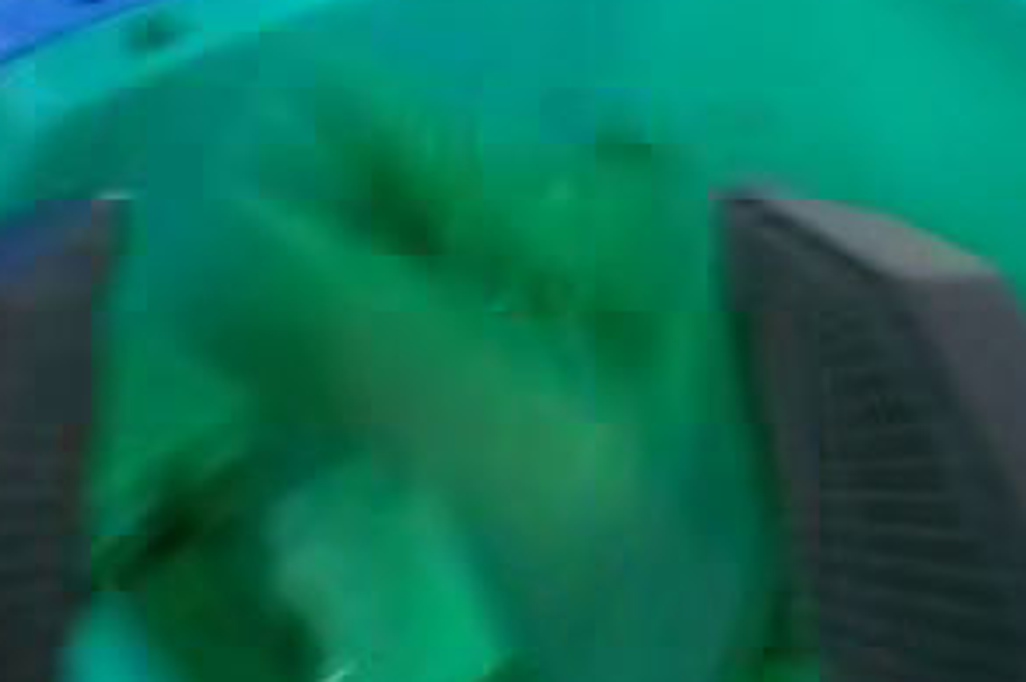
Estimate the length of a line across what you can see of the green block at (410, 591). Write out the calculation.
Real size ≈ 2.1 cm
Edges: (309, 628), (473, 569)
Size in the image = √((473 - 309)² + (628 - 569)²) = 174 px
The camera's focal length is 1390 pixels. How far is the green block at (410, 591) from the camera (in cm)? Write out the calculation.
Distance from the camera = focal length · real size / size in the image = 1390 · 2.1 / 174 = 16.8 cm
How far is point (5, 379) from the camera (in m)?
0.071
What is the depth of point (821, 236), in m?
0.081
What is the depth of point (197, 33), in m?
0.158
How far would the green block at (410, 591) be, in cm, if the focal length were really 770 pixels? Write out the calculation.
Distance from the camera = focal length · real size / size in the image = 770 · 2.1 / 174 = 9.3 cm
